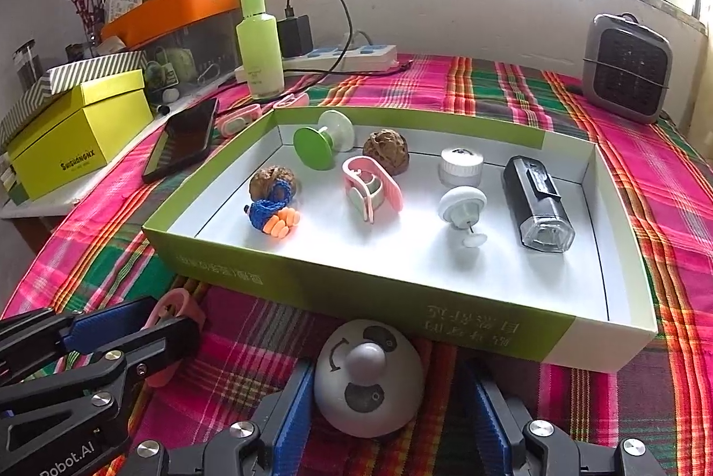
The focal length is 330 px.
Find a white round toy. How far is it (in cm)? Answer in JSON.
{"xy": [369, 383], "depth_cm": 10.4}
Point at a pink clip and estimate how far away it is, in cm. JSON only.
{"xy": [175, 298], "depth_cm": 13.7}
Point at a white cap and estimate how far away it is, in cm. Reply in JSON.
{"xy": [459, 167], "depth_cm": 18.3}
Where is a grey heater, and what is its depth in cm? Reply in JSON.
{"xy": [629, 60], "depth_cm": 24.7}
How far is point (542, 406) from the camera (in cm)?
11.4
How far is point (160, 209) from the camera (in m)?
0.149
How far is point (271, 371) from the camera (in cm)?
13.0
